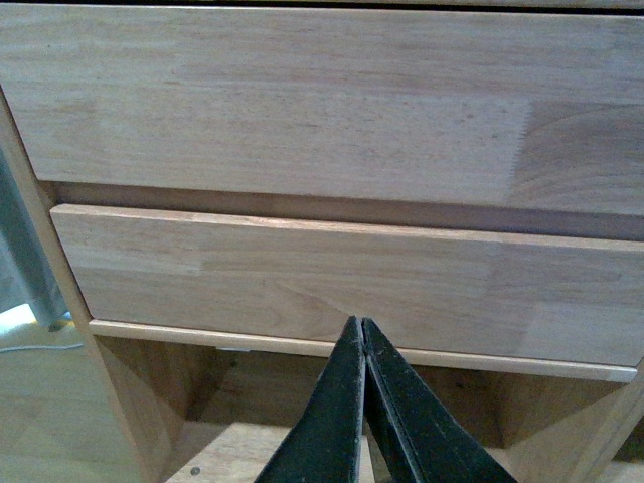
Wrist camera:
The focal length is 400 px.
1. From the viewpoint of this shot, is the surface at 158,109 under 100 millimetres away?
no
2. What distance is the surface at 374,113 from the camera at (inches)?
approx. 11.0 inches
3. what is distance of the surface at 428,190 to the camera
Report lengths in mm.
approx. 306 millimetres
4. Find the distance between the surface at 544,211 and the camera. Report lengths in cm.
approx. 31.1 centimetres
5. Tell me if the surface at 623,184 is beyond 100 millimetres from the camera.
yes
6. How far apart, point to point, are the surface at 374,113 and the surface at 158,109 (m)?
approx. 0.157 metres
